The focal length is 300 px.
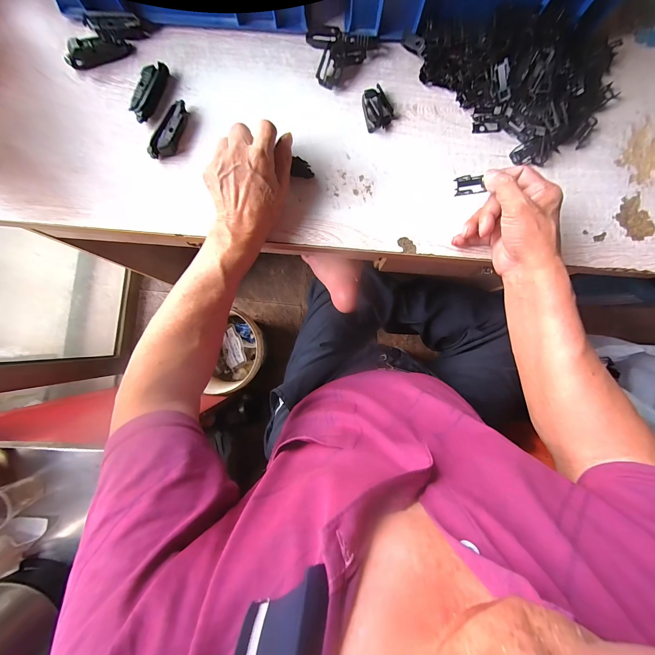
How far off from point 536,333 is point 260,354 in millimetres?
726

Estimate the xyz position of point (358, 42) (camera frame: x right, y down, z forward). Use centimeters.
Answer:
(4.0, -36.9, 38.8)

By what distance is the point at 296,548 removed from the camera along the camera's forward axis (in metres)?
0.189

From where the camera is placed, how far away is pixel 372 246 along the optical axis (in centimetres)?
39.2

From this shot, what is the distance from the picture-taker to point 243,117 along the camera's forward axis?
0.388 m

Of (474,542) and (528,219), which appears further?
(528,219)

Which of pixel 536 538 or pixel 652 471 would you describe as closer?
pixel 536 538

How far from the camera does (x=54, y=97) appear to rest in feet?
1.264

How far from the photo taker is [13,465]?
438 mm

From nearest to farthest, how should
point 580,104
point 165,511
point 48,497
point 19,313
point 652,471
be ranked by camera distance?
1. point 165,511
2. point 652,471
3. point 580,104
4. point 48,497
5. point 19,313

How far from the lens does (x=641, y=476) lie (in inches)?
10.18

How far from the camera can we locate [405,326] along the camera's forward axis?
1.902ft

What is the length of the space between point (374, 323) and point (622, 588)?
1.602 ft

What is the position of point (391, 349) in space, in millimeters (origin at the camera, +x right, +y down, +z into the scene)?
(111, 38, 522)

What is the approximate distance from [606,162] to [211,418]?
0.973 meters

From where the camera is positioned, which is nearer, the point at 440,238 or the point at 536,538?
the point at 536,538

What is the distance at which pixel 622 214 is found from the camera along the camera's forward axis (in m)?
0.395

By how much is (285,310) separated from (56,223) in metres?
0.791

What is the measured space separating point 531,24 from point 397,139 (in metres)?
0.185

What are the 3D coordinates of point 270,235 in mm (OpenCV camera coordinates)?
(-73, -119, 385)

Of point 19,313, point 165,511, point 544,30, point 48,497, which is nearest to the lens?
point 165,511

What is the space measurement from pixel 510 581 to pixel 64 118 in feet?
2.051

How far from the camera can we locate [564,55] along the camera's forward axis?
0.374 m
